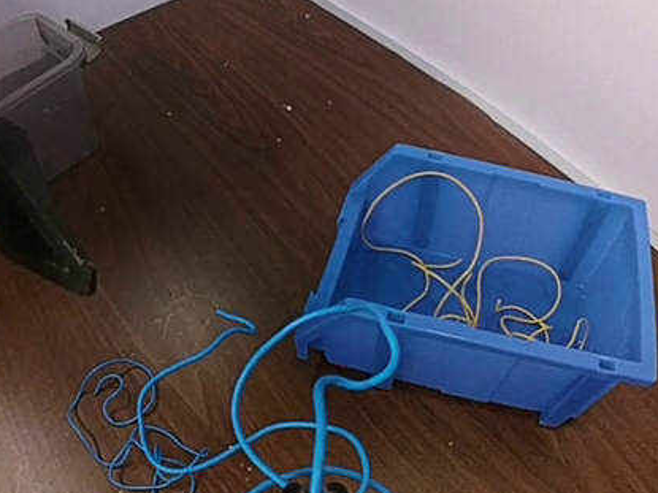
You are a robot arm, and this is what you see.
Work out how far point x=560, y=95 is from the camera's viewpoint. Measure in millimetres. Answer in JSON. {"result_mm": 528}
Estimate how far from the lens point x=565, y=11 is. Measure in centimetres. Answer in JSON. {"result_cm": 46.4}
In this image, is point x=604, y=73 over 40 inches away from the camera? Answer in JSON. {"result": false}
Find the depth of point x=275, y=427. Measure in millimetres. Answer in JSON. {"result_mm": 385}
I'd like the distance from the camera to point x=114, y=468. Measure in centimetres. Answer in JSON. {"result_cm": 36.4}
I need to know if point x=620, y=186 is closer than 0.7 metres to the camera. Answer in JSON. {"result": true}
